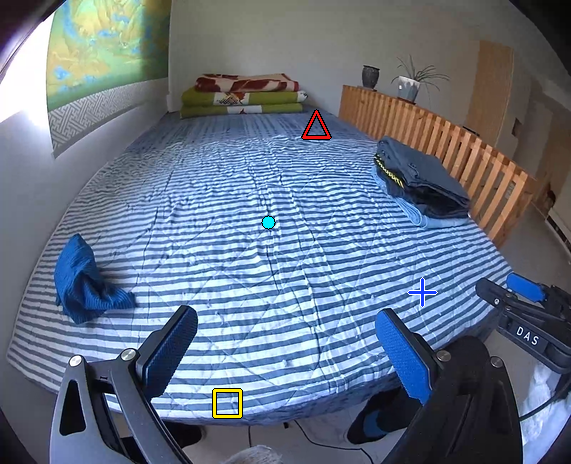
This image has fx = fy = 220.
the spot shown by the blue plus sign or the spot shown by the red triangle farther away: the spot shown by the red triangle
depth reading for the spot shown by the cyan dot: 50.6cm
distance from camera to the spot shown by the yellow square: 22.8cm
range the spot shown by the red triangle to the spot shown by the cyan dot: 108.7cm
